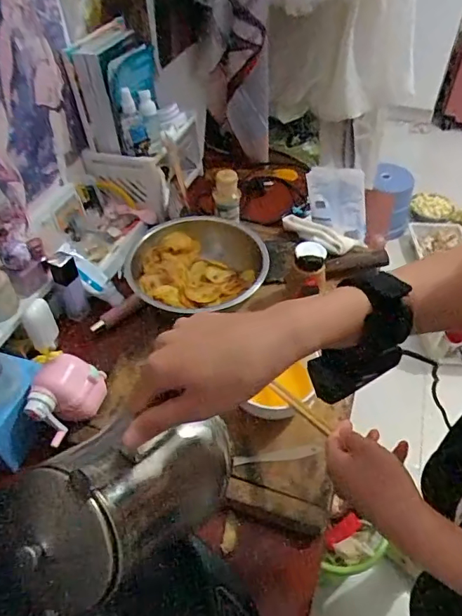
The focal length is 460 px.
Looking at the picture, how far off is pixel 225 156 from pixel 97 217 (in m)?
0.397

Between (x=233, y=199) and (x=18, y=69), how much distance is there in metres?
0.379

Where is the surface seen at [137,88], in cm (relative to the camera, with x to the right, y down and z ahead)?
(-16.4, -38.7, 81.3)

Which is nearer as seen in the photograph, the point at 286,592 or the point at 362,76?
the point at 286,592

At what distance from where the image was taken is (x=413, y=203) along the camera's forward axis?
217.2 centimetres

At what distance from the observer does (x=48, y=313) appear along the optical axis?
0.675 meters

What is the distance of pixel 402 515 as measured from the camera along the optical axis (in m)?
0.348

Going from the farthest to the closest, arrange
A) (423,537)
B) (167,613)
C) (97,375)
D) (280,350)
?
(97,375) → (167,613) → (423,537) → (280,350)

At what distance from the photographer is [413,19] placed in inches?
43.33

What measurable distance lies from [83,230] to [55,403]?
0.396m

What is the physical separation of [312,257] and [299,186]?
1.353ft

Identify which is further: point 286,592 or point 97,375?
point 97,375

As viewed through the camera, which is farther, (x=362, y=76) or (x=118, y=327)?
(x=362, y=76)

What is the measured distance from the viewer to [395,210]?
2085 mm

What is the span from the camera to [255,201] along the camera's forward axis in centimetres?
104.1

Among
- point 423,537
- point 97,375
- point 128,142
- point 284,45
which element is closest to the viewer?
point 423,537

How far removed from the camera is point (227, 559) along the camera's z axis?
1.720ft

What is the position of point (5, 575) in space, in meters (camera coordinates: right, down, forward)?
(-0.236, 0.280, 0.482)

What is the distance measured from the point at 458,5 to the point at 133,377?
2.647 metres

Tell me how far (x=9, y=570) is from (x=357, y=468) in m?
0.382

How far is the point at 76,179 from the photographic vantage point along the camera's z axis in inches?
34.53

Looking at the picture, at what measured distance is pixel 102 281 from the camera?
78.0 centimetres

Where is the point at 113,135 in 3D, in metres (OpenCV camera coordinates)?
(-0.225, -0.331, 0.882)
